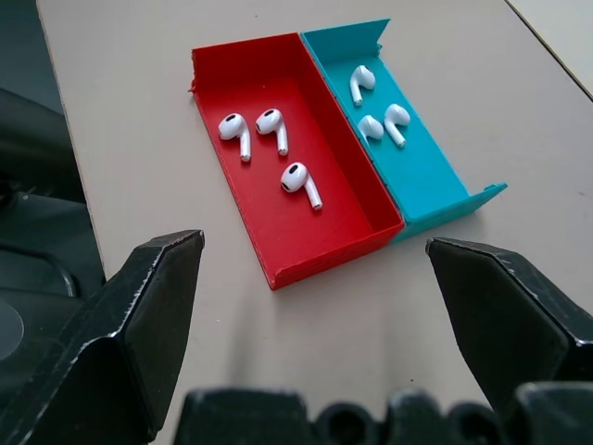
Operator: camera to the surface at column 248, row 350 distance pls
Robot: Its depth is about 7.1 inches.
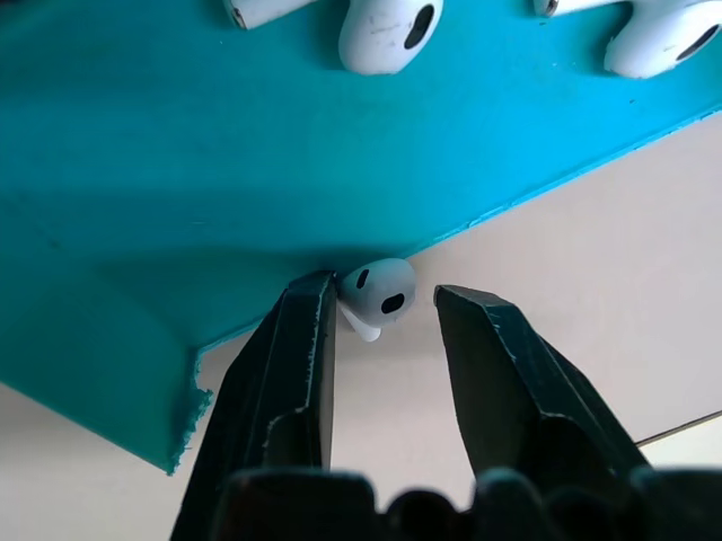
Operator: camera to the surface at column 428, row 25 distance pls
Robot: Its depth is about 2.5 inches.
